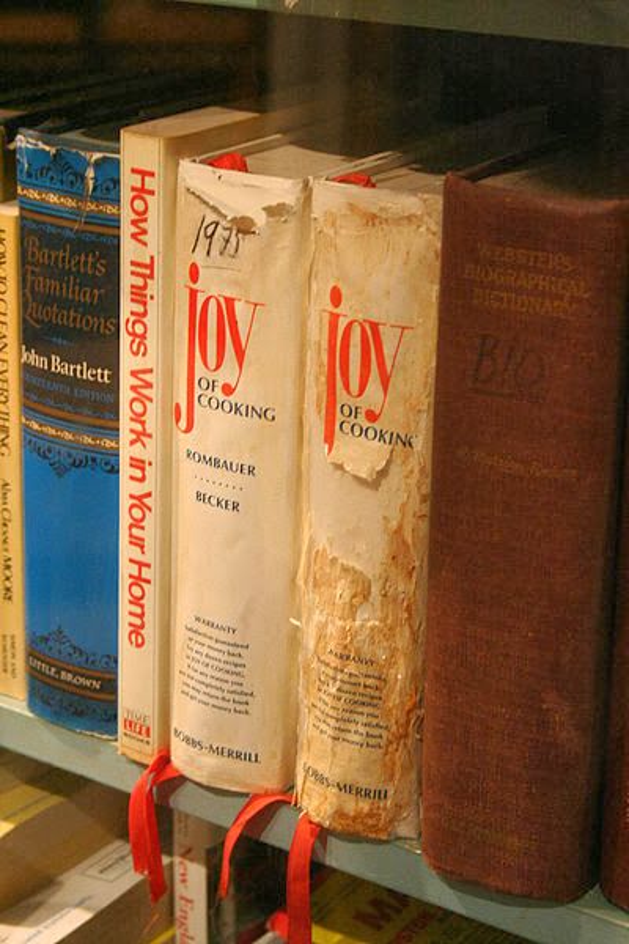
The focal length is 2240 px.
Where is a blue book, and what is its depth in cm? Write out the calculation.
Pixel: (69, 424)
Endpoints: (65, 136), (74, 726)
Span in pixels = sqrt((74 - 65)^2 + (726 - 136)^2) = 590 px
True span ≈ 22.6 cm
Distance = focal length * true span / span in pixels = 2240 * 22.6 / 590 = 85.8 cm
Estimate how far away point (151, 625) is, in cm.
85.8
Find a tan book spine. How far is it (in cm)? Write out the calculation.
Pixel: (156, 405)
Endpoints: (132, 754), (170, 117)
Span in pixels = sqrt((170 - 132)^2 + (754 - 117)^2) = 638 px
True span ≈ 23.7 cm
Distance = focal length * true span / span in pixels = 2240 * 23.7 / 638 = 83.2 cm
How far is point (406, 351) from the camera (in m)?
0.759
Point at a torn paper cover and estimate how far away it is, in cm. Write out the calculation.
Pixel: (367, 507)
Endpoints: (357, 833), (376, 191)
Span in pixels = sqrt((376 - 357)^2 + (833 - 191)^2) = 642 px
True span ≈ 22.4 cm
Distance = focal length * true span / span in pixels = 2240 * 22.4 / 642 = 78.2 cm
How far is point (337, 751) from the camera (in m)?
0.806
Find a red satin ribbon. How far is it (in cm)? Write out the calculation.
Pixel: (150, 823)
Endpoints: (151, 900), (159, 751)
Span in pixels = sqrt((159 - 151)^2 + (900 - 751)^2) = 149 px
True span ≈ 5.8 cm
Distance = focal length * true span / span in pixels = 2240 * 5.8 / 149 = 87.2 cm
